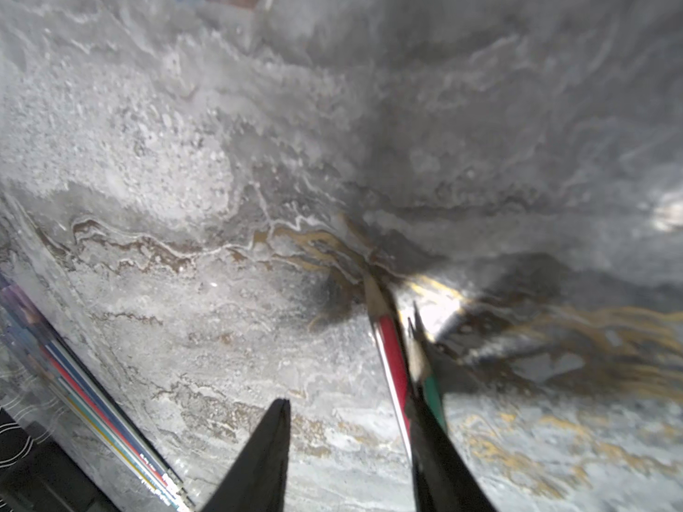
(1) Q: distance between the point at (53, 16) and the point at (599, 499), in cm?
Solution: 21.9 centimetres.
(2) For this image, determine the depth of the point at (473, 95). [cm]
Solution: 6.0 centimetres.
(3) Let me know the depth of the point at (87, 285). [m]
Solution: 0.184 metres.
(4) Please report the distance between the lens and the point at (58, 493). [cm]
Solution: 46.1 centimetres.
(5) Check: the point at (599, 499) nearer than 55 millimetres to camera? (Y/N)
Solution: N.
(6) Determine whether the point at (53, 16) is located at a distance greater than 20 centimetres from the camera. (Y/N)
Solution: N.
